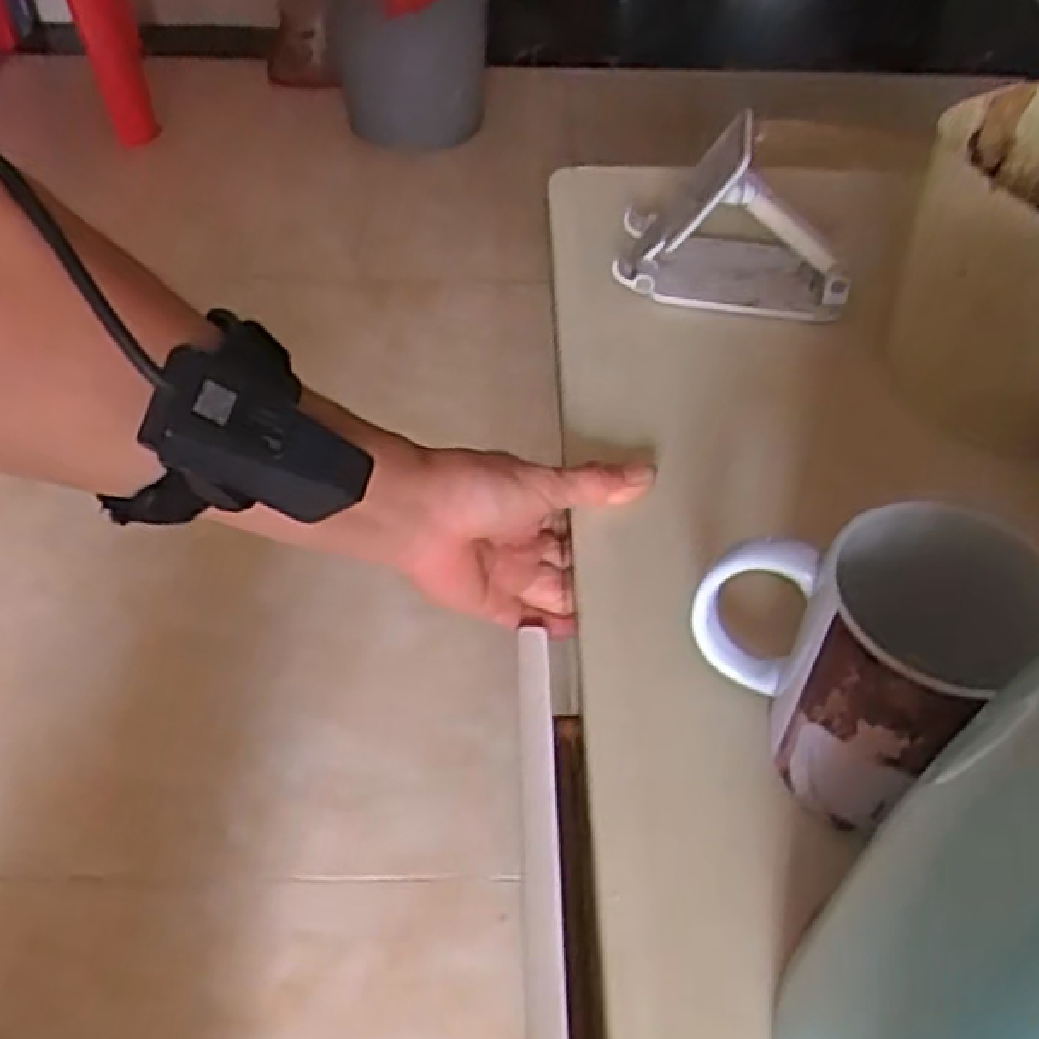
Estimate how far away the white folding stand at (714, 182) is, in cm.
57.0
